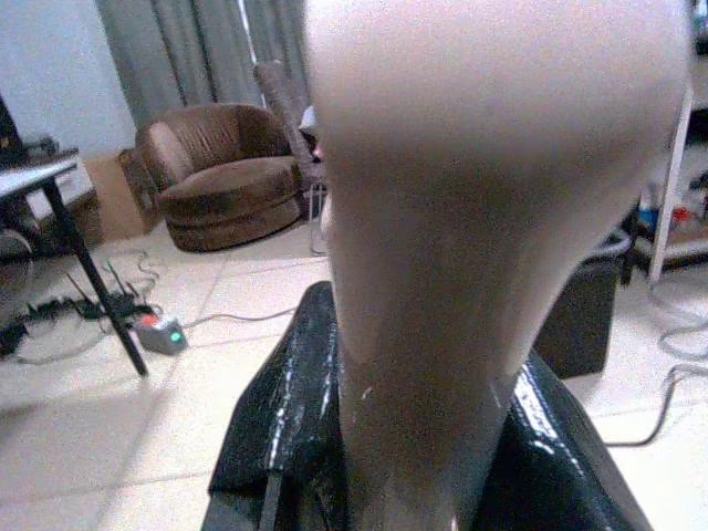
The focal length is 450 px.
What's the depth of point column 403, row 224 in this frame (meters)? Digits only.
0.056

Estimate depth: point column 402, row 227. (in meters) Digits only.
0.056

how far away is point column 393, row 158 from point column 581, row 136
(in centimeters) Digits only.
2.3

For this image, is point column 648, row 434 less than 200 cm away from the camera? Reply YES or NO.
YES

